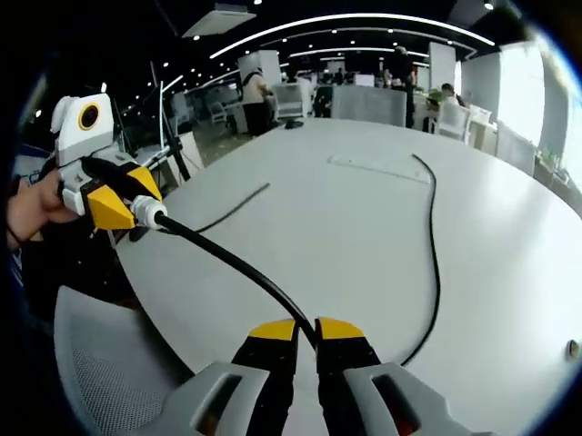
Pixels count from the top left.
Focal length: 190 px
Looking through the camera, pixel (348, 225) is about 13.3 inches away.
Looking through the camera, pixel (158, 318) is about 8.9 inches away.
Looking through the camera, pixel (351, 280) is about 10.1 inches away.
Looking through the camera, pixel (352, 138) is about 27.7 inches away.
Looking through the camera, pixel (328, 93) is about 88.8 inches away.
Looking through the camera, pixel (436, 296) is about 8.2 inches away.
